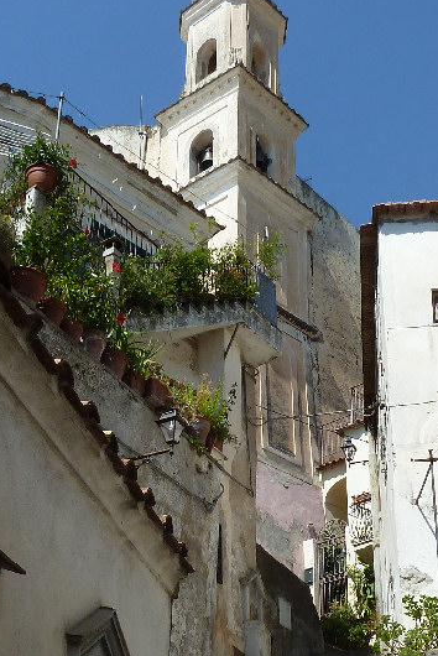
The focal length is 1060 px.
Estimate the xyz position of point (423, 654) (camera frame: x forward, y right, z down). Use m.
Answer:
(11.86, 2.34, 3.72)

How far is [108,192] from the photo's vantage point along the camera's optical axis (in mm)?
20328

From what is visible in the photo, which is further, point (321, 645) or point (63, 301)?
point (321, 645)

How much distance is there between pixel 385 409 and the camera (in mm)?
15228

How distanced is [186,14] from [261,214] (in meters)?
8.11

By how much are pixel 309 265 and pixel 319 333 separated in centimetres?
230

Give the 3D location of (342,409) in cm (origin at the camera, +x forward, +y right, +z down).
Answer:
(3133, 365, 240)

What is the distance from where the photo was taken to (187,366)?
56.6 ft

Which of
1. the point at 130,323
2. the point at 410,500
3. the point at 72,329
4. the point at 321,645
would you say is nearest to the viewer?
the point at 72,329

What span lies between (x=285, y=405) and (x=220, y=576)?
43.7ft

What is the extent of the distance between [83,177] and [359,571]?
35.2ft

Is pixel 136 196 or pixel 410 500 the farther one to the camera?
pixel 136 196

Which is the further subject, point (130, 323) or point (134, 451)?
point (130, 323)

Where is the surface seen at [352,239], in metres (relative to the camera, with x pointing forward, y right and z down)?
(37.29, 4.66, -3.09)

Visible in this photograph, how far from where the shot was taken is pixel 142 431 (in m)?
12.7

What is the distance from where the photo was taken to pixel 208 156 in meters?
30.9

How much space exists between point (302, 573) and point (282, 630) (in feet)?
30.0

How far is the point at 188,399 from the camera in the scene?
1505 centimetres

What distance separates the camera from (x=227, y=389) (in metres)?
17.2

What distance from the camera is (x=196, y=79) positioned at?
106 feet

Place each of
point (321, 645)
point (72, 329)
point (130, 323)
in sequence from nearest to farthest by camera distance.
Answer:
point (72, 329) → point (130, 323) → point (321, 645)

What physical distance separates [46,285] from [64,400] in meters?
5.52

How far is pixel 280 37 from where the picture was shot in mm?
33926
